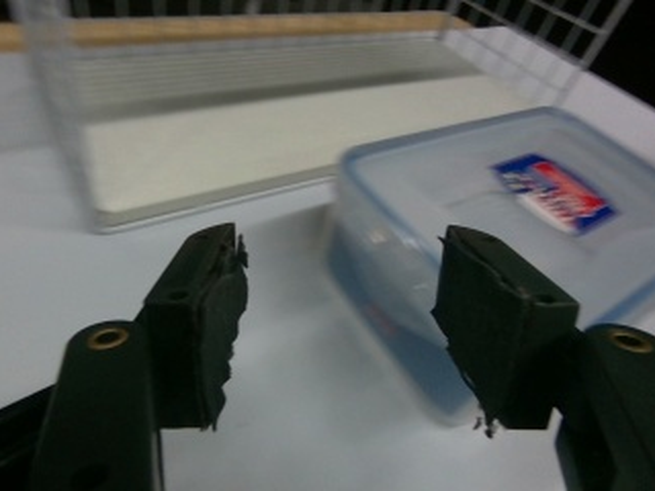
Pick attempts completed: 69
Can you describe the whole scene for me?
A clear plastic container with a lid sits on a white surface, with dark gripper fingers in the foreground. Behind it is a wire rack or basket with a pale, flat base. The image is somewhat blurry, and the background at the top right is dark.
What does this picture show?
Two dark gripper fingers are in front of a clear lidded plastic container on a white surface, with a wire rack or basket behind it.
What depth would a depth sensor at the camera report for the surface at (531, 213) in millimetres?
209mm
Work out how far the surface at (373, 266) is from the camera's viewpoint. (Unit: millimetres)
203mm
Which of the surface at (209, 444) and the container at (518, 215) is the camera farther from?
The container at (518, 215)
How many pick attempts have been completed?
69 pick attempts
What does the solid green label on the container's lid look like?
It isn't green; it's blue, red and white.
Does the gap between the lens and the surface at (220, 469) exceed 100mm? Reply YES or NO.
YES
